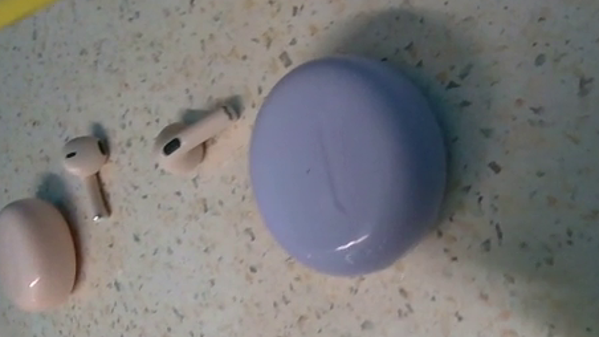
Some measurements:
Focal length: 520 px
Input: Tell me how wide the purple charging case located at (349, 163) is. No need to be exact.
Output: My estimate is 2 inches.
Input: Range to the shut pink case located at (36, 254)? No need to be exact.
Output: The shut pink case located at (36, 254) sits about 8 inches away.
